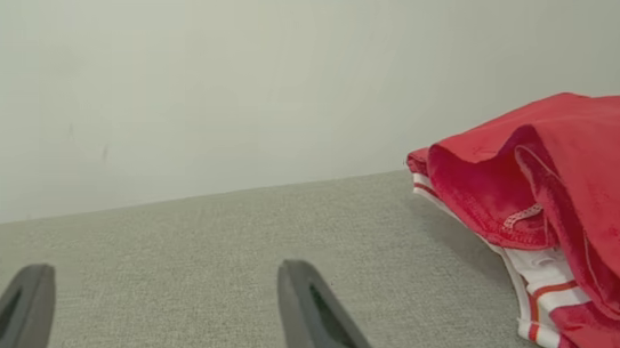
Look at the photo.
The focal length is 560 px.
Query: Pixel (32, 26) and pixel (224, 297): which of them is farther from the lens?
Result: Pixel (32, 26)
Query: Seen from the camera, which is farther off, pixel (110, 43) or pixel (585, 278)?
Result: Pixel (110, 43)
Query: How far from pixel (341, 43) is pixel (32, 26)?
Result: ~33.5 centimeters
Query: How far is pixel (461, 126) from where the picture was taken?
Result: ~69.7 centimeters
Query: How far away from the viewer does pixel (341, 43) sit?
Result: ~64.8 centimeters
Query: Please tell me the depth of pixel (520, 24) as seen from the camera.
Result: ~66.9 centimeters
